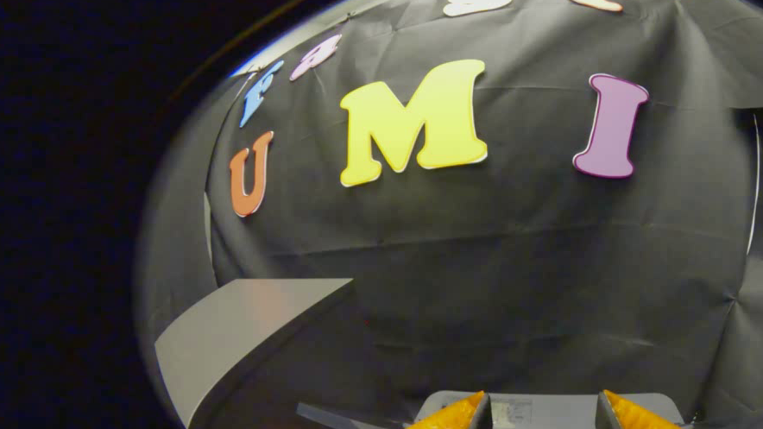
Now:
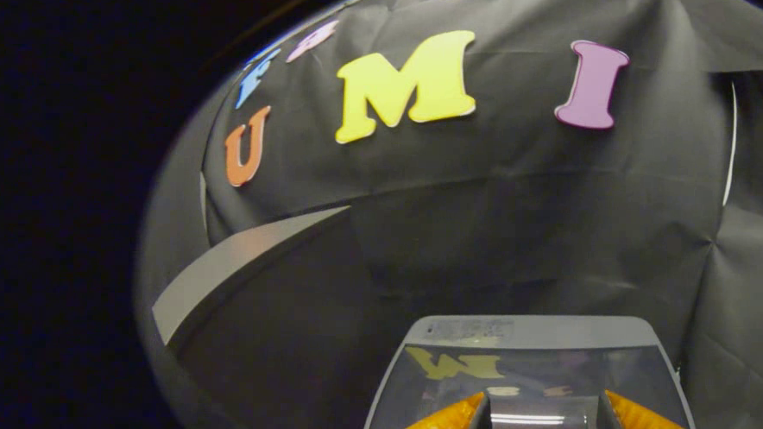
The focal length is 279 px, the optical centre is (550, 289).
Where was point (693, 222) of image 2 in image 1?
[715, 278]
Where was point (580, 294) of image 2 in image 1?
[596, 354]
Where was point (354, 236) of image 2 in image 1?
[362, 284]
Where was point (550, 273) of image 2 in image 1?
[565, 332]
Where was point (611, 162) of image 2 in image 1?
[631, 214]
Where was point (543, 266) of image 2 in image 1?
[558, 325]
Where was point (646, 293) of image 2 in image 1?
[664, 351]
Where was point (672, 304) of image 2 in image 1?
[691, 360]
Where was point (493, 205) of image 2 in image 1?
[507, 262]
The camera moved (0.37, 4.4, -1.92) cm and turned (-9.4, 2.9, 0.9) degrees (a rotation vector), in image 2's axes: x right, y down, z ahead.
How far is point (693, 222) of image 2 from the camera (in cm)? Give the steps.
Same point in image 1: (715, 278)
Lens distortion: too large to triangulate
Depth by eye ≈ 49.3 cm
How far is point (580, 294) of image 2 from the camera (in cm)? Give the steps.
Same point in image 1: (596, 354)
Lens distortion: too large to triangulate
Depth by eye ≈ 58.6 cm
